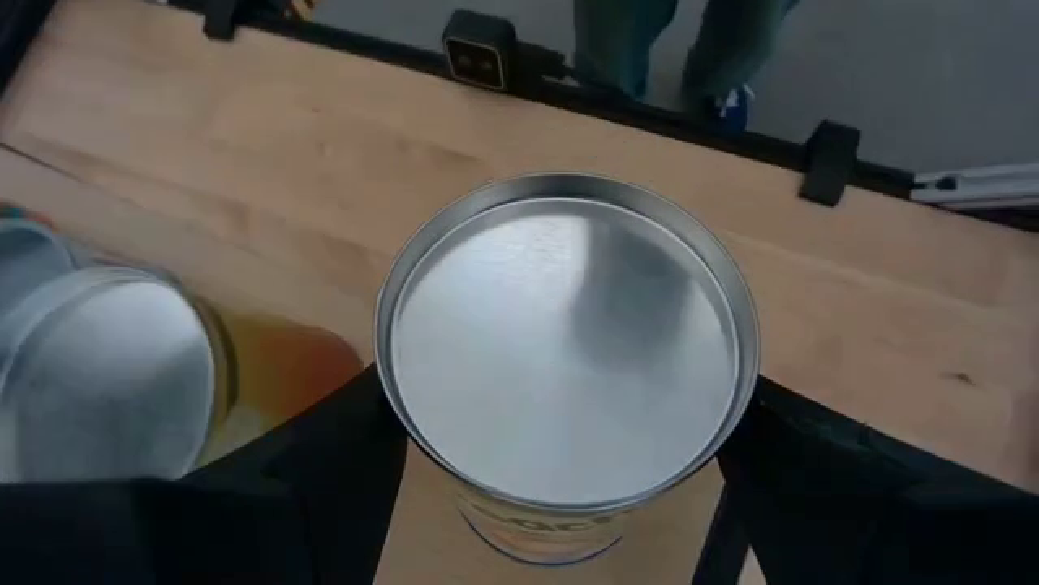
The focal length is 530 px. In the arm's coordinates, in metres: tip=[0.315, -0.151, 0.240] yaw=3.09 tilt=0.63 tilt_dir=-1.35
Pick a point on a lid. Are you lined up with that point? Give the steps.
Lid: at (567, 353)
Spot straight below the gripper: (571, 389)
Error right in the picture: about 0.001 m
Error up in the picture: about 0.005 m
Picture right, in the arm's axes = (cos(yaw), sin(yaw)) = (cos(3.09), sin(3.09)) = (-0.999, 0.052)
Picture up, in the arm's axes = (-sin(yaw), cos(yaw)) = (-0.052, -0.999)
Move = error right * picture right + error up * picture up = 0.001 * (-0.999, 0.052) + 0.005 * (-0.052, -0.999) = (-0.001, -0.005) m
New position = tip + move = (0.315, -0.151) + (-0.001, -0.005) = (0.314, -0.156) m
Length of the move = sqrt((-0.001)^2 + (-0.005)^2) = 0.005 m
Lined up (within 0.02 m)? 0.005 < 0.02, so yes
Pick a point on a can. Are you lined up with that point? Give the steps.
Can: at (98, 382)
Spot straight below the gripper: (571, 389)
Error right in the picture: about -0.125 m
Error up in the picture: about 0.004 m
Picture right, in the arm's axes = (cos(yaw), sin(yaw)) = (cos(3.09), sin(3.09)) = (-0.999, 0.052)
Picture up, in the arm's axes = (-sin(yaw), cos(yaw)) = (-0.052, -0.999)
Move = error right * picture right + error up * picture up = -0.125 * (-0.999, 0.052) + 0.004 * (-0.052, -0.999) = (0.125, -0.010) m
New position = tip + move = (0.315, -0.151) + (0.125, -0.010) = (0.440, -0.161) m
Length of the move = sqrt(0.125^2 + (-0.010)^2) = 0.125 m
Lined up (within 0.02 m)? 0.125 >= 0.02, so no
